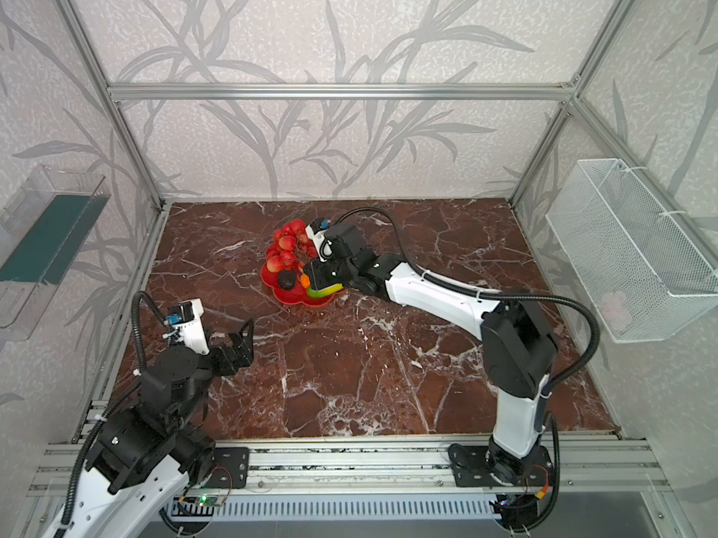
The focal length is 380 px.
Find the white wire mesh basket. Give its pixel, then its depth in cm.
(625, 272), 81.3 cm
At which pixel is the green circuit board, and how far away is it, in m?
(204, 499), 0.720 m
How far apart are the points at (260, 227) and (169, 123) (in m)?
0.396
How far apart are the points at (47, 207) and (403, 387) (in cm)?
86.0
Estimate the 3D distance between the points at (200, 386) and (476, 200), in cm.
102.8
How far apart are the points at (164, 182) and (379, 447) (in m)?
0.980
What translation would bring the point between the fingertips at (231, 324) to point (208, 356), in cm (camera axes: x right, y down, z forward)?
-1.3, 2.7, -10.4
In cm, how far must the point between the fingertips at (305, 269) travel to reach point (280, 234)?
11.6
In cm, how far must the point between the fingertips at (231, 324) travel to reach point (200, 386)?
15.3
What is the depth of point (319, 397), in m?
0.847
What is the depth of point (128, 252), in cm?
111.4
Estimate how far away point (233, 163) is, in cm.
117.3
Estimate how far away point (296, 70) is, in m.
0.943
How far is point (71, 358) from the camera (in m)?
0.860
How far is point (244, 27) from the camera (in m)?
0.866
